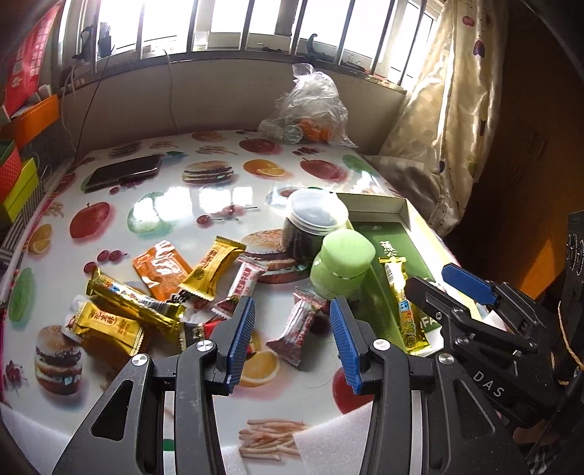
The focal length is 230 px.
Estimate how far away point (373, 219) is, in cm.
34.3
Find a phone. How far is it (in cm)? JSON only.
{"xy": [142, 167], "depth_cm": 33.6}
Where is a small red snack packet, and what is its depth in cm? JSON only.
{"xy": [287, 347], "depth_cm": 18.3}
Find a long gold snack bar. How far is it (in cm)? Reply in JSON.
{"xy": [412, 334], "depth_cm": 19.8}
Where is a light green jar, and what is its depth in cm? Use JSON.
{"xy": [345, 256], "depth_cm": 19.8}
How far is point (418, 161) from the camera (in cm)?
64.6
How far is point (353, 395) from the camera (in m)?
0.170
